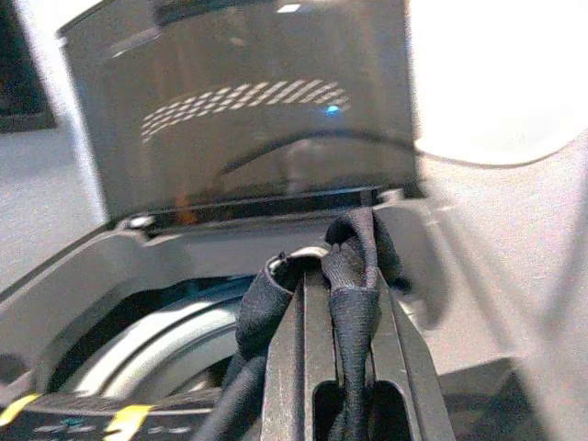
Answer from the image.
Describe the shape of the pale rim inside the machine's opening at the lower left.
Curved, like part of a ring

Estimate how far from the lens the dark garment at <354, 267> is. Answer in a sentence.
The depth of the dark garment at <354, 267> is 86 mm.

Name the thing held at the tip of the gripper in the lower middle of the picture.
It is a piece of dark fabric, possibly a garment.

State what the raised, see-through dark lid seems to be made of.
Tinted plastic or glass

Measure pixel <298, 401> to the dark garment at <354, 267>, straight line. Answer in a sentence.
The distance from pixel <298, 401> to the dark garment at <354, 267> is 32 mm.

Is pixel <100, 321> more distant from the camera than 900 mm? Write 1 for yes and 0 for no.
0

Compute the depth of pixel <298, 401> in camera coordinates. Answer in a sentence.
From the lens, pixel <298, 401> is about 66 mm away.

